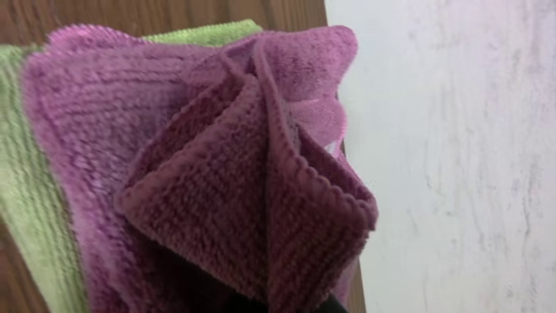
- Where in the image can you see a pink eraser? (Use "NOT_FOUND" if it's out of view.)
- NOT_FOUND
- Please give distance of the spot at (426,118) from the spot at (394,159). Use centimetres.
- 4.8 cm
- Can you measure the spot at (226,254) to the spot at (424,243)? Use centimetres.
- 26.8 cm
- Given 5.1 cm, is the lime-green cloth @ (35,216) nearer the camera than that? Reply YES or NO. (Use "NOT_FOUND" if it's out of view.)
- NO
